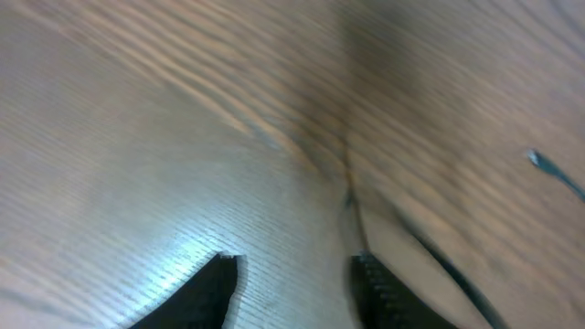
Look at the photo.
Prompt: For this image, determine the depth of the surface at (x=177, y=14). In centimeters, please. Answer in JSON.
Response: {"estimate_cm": 23.3}

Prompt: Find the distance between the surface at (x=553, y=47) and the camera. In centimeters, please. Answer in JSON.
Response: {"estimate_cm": 25.3}

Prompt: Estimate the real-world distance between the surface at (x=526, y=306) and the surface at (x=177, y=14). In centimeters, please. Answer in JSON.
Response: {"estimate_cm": 37.2}

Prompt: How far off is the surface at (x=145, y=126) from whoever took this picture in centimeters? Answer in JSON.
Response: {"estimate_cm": 22.9}

